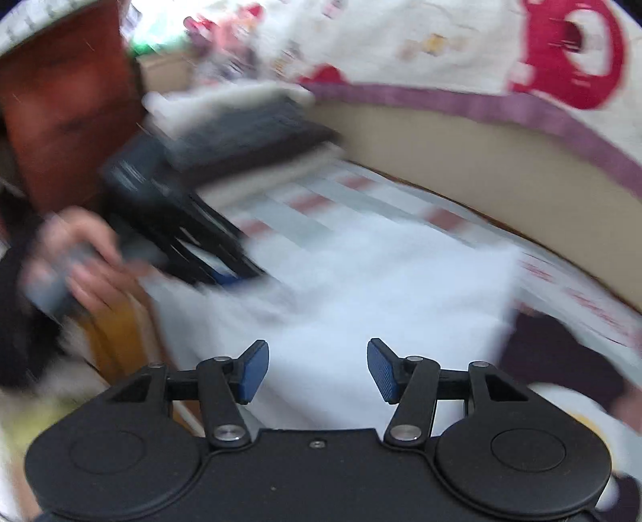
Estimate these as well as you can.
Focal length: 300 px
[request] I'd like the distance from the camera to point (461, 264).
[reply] 35.0 centimetres
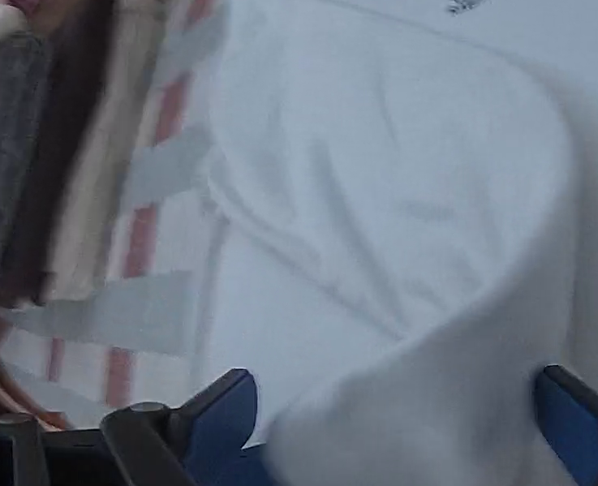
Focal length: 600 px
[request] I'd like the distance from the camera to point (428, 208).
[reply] 23.8 centimetres
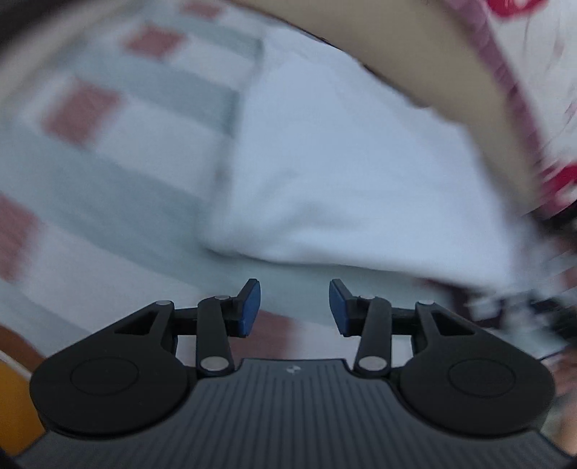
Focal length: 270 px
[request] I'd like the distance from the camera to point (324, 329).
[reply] 19.3 centimetres
